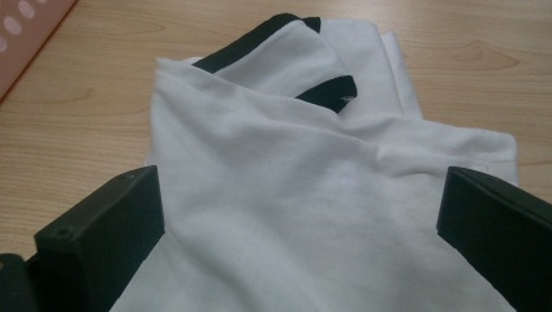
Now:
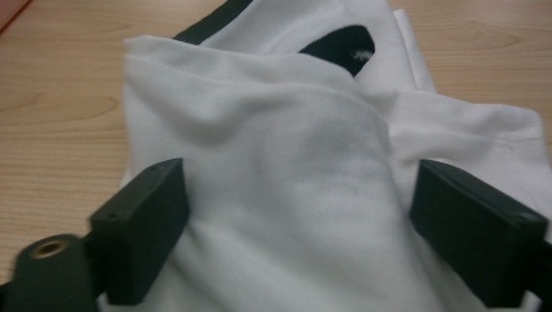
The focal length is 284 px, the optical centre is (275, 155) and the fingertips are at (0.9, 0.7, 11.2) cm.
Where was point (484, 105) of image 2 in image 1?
[465, 130]
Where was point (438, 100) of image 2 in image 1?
[423, 125]
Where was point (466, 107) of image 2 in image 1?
[449, 131]
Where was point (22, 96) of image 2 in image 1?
[77, 91]
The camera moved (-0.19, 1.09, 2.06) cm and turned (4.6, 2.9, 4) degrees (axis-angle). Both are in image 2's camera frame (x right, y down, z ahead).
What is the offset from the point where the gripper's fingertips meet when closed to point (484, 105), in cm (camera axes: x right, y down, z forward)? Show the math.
Same point in image 1: (465, 130)
Lens distortion: small
With the camera's turn undone = (465, 130) rotated by (-4.6, -2.9, -4) degrees = (443, 141)
Disparity in x = 443 − 484 = -41 px
Pixels from centre = 443 − 275 = 168 px
Depth = (focal length × move right − pixels from centre × move ahead) ÷ disparity = (284 × (-0.19) − 168 × 2.06) ÷ (-41) = (-53.96 − 346.08) ÷ (-41) = -400.04 ÷ (-41) = 9.8 cm
Right of the camera = (x − centre x) × depth ÷ focal length = (484 − 275) × 9.8 ÷ 284 = 7.2 cm
Down from the camera = (y − centre y) × depth ÷ focal length = (105 − 155) × 9.8 ÷ 284 = -1.7 cm
From the fingertips = (right, down, depth) − fingertips = (7.2, -1.7, 9.8) − (0.9, 0.7, 11.2) = (6.3, -2.4, -1.4) cm
Between the fingers? no
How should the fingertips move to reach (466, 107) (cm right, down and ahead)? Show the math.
Same point in image 1: (449, 131)
Lens distortion: small
With the camera's turn undone = (449, 131) rotated by (-4.6, -2.9, -4) degrees = (428, 143)
Disparity in x = 428 − 466 = -38 px
Pixels from centre = 428 − 275 = 153 px
Depth = (focal length × move right − pixels from centre × move ahead) ÷ disparity = (284 × (-0.19) − 153 × 2.06) ÷ (-38) = (-53.96 − 315.18) ÷ (-38) = -369.14 ÷ (-38) = 9.7 cm
Right of the camera = (x − centre x) × depth ÷ focal length = (466 − 275) × 9.7 ÷ 284 = 6.5 cm
Down from the camera = (y − centre y) × depth ÷ focal length = (107 − 155) × 9.7 ÷ 284 = -1.6 cm
From the fingertips = (right, down, depth) − fingertips = (6.5, -1.6, 9.7) − (0.9, 0.7, 11.2) = (5.6, -2.3, -1.5) cm
Between the fingers? no
